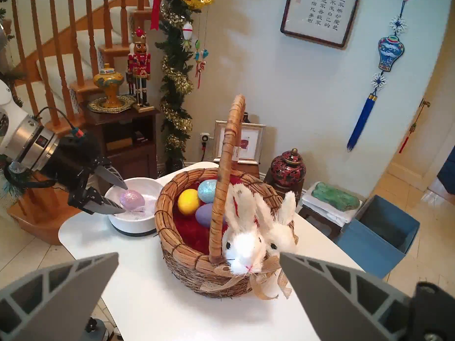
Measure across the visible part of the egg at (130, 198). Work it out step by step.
Real size ~ 4.9 cm
Edge pixels: (124, 190), (138, 209)
Size in pixels = sqrt((138 - 124)**2 + (209 - 190)**2) = 24 px
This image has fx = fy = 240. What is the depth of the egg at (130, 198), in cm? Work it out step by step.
Depth = focal length * real size / size in pixels = 240 * 4.9 / 24 = 49.0 cm
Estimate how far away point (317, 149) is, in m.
1.496
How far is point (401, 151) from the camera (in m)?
2.132
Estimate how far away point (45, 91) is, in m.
1.160
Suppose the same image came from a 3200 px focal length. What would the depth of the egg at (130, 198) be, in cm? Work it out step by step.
Depth = focal length * real size / size in pixels = 3200 * 4.9 / 24 = 653.3 cm
